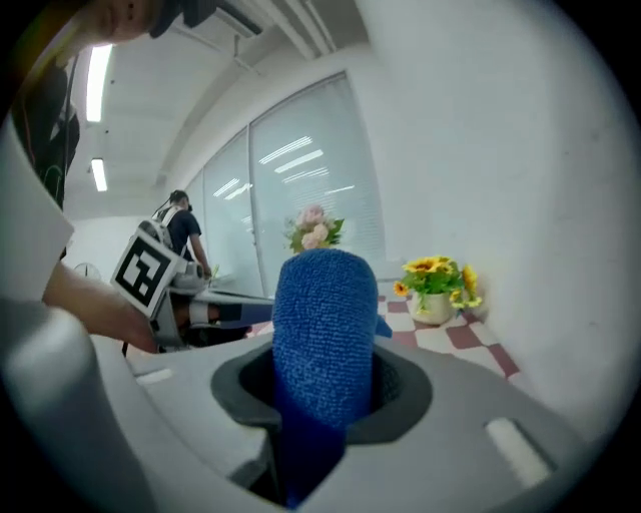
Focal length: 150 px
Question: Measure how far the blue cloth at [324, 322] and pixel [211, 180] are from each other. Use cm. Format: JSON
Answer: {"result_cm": 233.0}

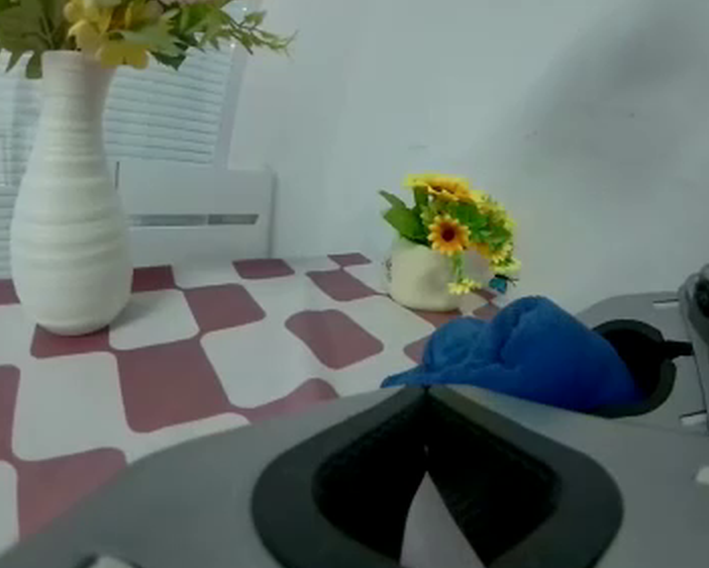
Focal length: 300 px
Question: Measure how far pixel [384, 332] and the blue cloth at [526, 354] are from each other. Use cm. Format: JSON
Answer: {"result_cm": 19.7}

